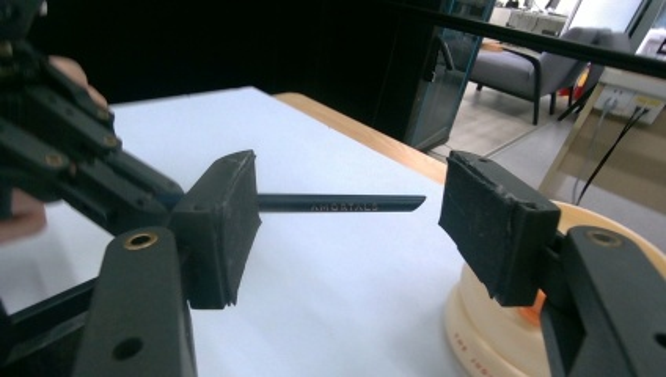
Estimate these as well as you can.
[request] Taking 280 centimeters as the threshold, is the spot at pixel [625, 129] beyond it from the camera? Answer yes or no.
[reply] no
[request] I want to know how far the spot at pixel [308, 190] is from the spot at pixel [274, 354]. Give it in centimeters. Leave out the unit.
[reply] 18.7
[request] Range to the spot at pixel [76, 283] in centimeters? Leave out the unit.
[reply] 23.4
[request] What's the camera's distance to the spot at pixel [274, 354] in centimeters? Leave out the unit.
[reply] 21.2
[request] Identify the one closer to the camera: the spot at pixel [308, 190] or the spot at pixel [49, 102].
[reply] spot at pixel [49, 102]
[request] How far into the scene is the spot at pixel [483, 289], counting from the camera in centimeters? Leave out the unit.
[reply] 19.5
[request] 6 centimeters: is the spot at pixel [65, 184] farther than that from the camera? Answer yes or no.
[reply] yes
